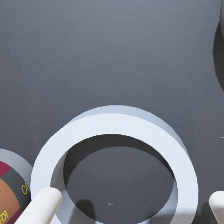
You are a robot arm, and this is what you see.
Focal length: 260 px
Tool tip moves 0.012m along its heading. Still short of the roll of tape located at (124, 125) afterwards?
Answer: Yes.
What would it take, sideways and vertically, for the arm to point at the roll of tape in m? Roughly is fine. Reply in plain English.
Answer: 0.01m to the left and 0.03m up should do it.
